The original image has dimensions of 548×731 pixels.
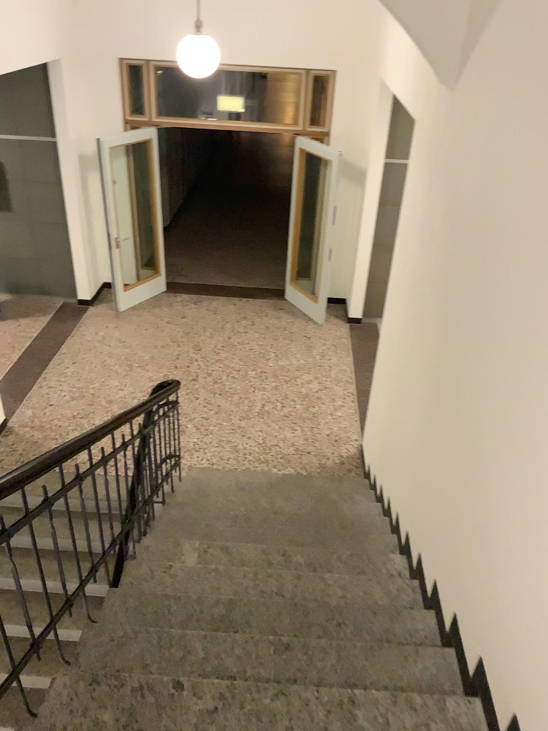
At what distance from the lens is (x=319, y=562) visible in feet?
11.1

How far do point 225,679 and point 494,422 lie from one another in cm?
137

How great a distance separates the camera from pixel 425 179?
12.0 feet

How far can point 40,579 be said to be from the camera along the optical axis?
90.5 inches

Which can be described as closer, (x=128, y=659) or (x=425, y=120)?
(x=128, y=659)

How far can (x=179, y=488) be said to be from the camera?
4.57 metres

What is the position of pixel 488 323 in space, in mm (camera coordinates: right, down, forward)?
(843, -137, 2385)

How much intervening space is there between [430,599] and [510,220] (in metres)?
1.83

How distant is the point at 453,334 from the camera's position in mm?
2846

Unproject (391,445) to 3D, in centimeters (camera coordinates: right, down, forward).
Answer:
(81, 60, 416)

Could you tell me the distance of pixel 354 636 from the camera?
2576 mm

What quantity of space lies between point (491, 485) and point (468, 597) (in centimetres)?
50

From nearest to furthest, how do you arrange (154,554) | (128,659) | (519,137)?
(519,137) → (128,659) → (154,554)

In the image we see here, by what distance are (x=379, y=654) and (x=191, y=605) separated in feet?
2.91

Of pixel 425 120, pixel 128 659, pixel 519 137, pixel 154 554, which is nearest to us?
pixel 519 137

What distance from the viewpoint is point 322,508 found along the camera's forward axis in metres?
4.30

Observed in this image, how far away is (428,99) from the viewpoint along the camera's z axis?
3594 mm

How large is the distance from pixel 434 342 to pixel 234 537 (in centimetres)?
167

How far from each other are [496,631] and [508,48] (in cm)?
216

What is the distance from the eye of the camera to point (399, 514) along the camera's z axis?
371 centimetres

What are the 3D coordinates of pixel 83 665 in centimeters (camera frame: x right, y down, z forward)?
(-72, 117, 232)

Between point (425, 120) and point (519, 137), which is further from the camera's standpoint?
point (425, 120)

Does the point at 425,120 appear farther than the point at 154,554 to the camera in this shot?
Yes
